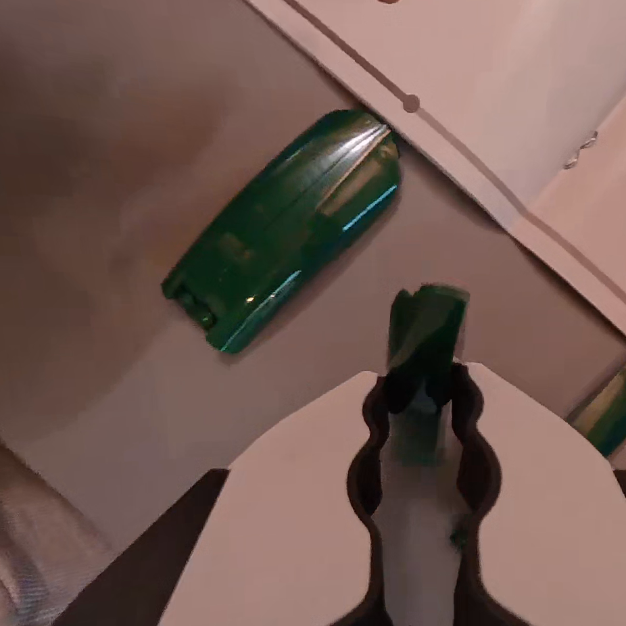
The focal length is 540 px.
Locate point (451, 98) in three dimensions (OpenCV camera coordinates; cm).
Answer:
(4.1, -5.9, 16.4)

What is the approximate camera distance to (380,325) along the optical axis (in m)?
0.17

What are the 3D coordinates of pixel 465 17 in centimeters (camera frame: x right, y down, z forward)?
(4.5, -8.1, 16.5)

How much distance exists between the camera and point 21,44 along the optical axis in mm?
214

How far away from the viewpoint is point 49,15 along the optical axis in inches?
8.31

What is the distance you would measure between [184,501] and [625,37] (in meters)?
0.16

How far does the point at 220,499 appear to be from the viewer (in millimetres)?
88

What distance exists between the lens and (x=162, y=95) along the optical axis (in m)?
0.20

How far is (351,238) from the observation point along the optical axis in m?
0.17

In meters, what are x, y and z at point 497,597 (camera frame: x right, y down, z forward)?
(0.024, 0.037, 0.062)

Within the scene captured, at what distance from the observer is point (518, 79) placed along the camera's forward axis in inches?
6.26

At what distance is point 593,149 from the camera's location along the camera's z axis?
15.3 centimetres

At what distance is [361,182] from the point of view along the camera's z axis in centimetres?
16.7
